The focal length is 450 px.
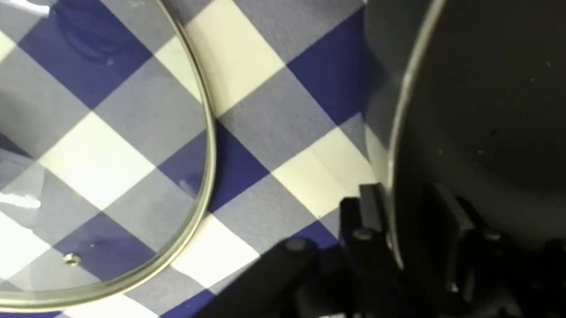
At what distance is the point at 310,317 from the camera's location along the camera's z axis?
11.9 centimetres

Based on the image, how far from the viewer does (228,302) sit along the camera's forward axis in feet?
0.33

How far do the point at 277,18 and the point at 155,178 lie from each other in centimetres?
11.2

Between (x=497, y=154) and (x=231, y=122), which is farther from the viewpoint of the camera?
(x=231, y=122)

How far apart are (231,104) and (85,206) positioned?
0.354 feet

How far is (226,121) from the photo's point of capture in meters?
0.24

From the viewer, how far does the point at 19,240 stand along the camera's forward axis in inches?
11.17

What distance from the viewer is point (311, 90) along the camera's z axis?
0.23 meters

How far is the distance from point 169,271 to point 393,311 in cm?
23.3

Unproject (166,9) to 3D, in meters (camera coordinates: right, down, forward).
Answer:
(-0.051, -0.066, 0.207)

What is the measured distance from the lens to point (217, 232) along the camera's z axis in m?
0.28

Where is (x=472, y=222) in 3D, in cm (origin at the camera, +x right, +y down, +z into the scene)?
(5.8, 1.9, 13.4)

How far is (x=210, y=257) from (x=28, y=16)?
0.16 metres

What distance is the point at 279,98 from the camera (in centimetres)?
23.2

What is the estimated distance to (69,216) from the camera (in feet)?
0.89

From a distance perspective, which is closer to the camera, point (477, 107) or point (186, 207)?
point (477, 107)

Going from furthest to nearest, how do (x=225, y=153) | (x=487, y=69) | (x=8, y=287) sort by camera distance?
(x=8, y=287)
(x=225, y=153)
(x=487, y=69)

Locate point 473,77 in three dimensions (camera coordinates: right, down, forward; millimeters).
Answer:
(76, -33, 177)

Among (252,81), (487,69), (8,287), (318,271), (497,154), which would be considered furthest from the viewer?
(8,287)

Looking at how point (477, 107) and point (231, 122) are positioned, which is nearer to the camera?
point (477, 107)

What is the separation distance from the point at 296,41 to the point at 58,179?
152 millimetres

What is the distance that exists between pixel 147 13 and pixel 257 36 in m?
0.05

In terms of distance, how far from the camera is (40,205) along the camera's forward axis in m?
0.27
